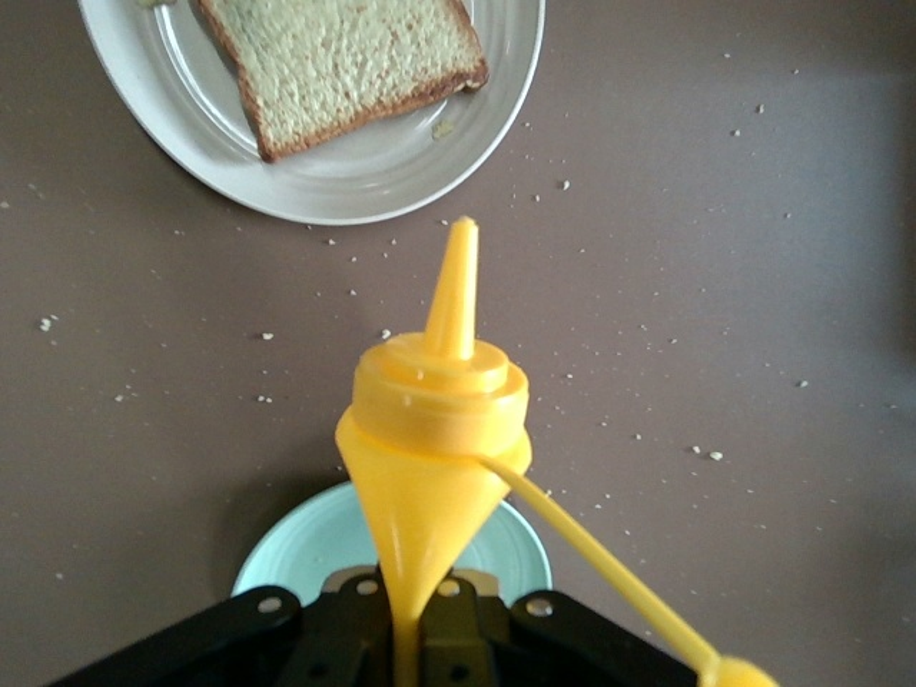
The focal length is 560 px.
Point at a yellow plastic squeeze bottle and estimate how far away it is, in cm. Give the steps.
Pixel: (440, 397)
Opposite edges: (350, 473), (524, 431)
Apparent span = √((524 - 350)² + (473 - 431)²) = 179 px
Actual span ≈ 4.1 cm
Depth = focal length · actual span / apparent span = 560 · 4.1 / 179 = 12.8 cm
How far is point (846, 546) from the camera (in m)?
0.435
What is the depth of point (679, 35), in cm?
29.7
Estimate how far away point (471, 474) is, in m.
0.123
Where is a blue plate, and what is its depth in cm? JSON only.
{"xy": [322, 537], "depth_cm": 33.4}
